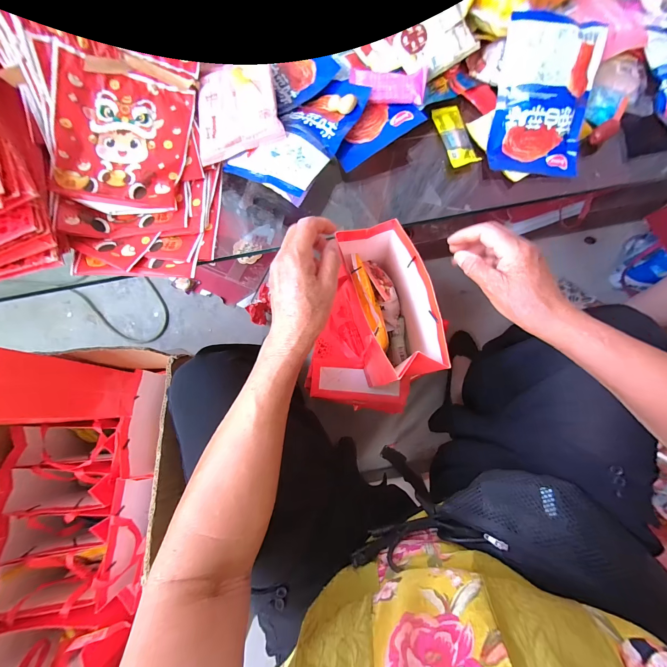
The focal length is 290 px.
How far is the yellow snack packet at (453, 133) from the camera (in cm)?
38.7
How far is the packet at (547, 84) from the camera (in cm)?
36.0
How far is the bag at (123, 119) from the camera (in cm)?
34.2
